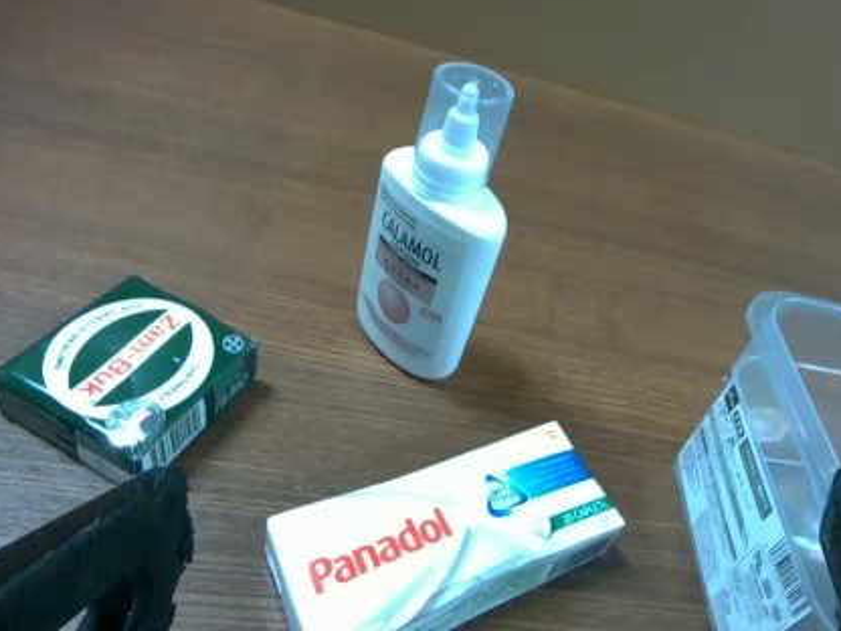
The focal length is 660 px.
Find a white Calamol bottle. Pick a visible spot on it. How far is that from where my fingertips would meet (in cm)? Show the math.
Where the fingertips would meet: pixel (508, 500), depth: about 9.5 cm
White Calamol bottle: pixel (439, 225), depth: about 24.9 cm
Forward = object depth - fingertip depth = 24.9 - 9.5 = 15.4 cm
Right of the fingertips: about -2.7 cm
Down from the fingertips: about -5.0 cm
Distance = sqrt(forward^2 + right^2 + down^2) = sqrt(15.4^2 + (-2.7)^2 + (-5.0)^2) = 16.4 cm
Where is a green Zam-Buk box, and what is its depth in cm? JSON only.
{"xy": [120, 387], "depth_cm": 23.0}
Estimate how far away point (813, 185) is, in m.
0.613
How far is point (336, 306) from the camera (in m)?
0.325
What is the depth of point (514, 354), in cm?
33.6
